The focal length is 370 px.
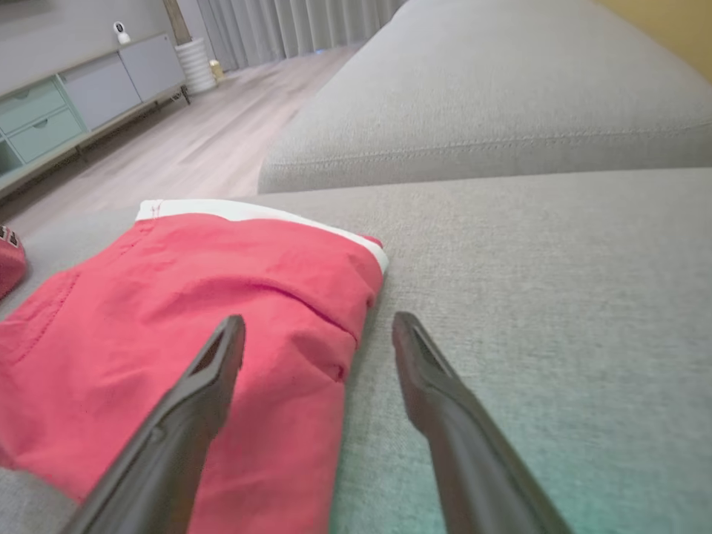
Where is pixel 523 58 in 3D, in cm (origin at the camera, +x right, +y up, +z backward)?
(21.4, 26.6, -51.0)

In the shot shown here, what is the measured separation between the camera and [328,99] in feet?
1.911

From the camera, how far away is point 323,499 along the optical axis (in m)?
0.099

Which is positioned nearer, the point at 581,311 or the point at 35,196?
the point at 581,311

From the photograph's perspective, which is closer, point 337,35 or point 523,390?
point 523,390

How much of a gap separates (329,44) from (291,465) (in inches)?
148.57

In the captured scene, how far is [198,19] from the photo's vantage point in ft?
10.835

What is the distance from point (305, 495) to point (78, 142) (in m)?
2.551

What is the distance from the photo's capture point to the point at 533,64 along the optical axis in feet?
1.598

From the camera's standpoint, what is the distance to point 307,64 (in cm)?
295.8

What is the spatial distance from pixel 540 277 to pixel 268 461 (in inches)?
5.50

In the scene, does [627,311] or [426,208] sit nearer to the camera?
[627,311]

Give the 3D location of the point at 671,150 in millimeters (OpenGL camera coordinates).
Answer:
(298, 110, -379)

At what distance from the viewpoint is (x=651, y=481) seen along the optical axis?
0.333ft

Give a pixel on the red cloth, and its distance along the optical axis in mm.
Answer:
[173,312], 135 mm

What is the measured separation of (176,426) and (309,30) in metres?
3.825

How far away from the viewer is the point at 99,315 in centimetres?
13.4

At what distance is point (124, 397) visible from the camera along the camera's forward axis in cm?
10.4
